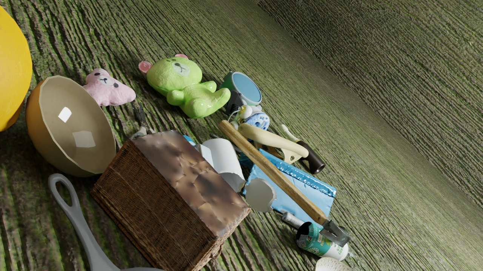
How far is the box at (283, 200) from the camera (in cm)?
79.0
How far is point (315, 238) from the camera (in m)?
0.732
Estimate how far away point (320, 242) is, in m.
0.670
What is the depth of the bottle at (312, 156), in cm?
103.7
